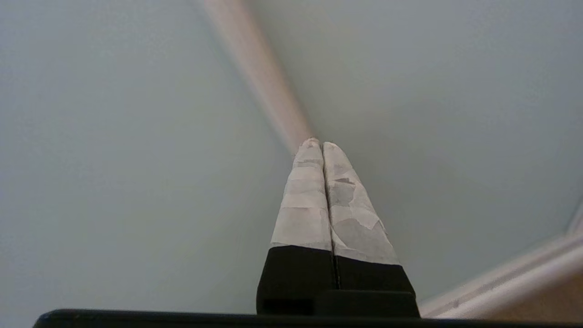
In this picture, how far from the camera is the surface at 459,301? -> 63.7 cm.
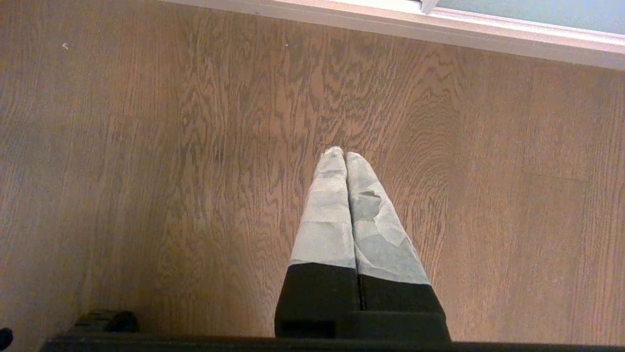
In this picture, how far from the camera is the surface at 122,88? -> 60.2 cm.
